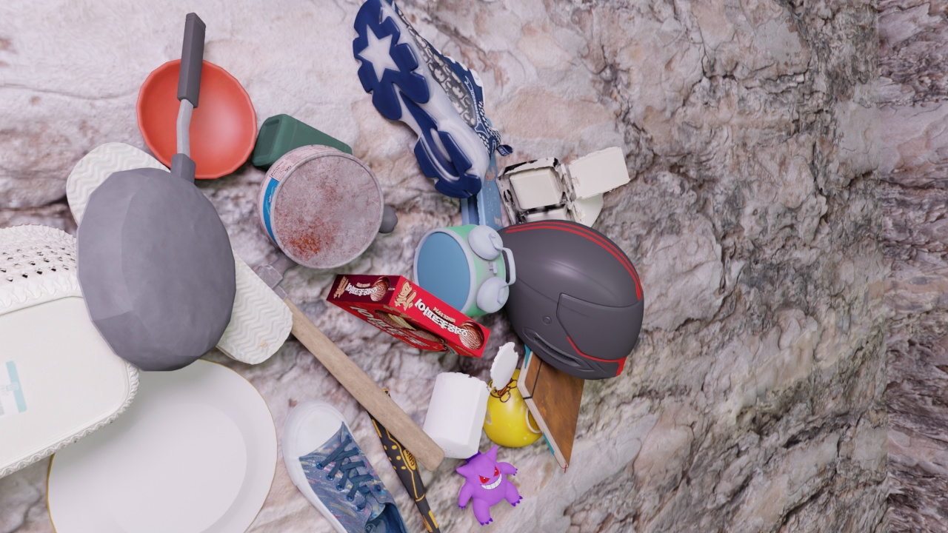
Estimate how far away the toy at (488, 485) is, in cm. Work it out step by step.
Endpoints: (459, 507), (516, 468)
Physical size ≈ 9.9 cm
Apparent size = √((516 - 459)² + (507 - 468)²) = 69 px
Focal length ≈ 680 px
Depth = focal length × physical size / apparent size = 680 × 9.9 / 69 = 97.6 cm
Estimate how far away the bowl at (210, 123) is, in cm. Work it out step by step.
Endpoints: (136, 118), (256, 118)
Physical size ≈ 12.4 cm
Apparent size = 256 - 136 = 120 px
Depth = focal length × physical size / apparent size = 680 × 12.4 / 120 = 70.3 cm
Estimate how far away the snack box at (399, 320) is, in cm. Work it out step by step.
Endpoints: (337, 275), (482, 353)
Physical size ≈ 20.2 cm
Apparent size = √((482 - 337)² + (353 - 275)²) = 165 px
Depth = focal length × physical size / apparent size = 680 × 20.2 / 165 = 83.2 cm
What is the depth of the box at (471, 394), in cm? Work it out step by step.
Endpoints: (507, 342), (454, 458)
Physical size ≈ 17.3 cm
Apparent size = √((507 - 454)² + (458 - 342)²) = 128 px
Depth = focal length × physical size / apparent size = 680 × 17.3 / 128 = 91.9 cm
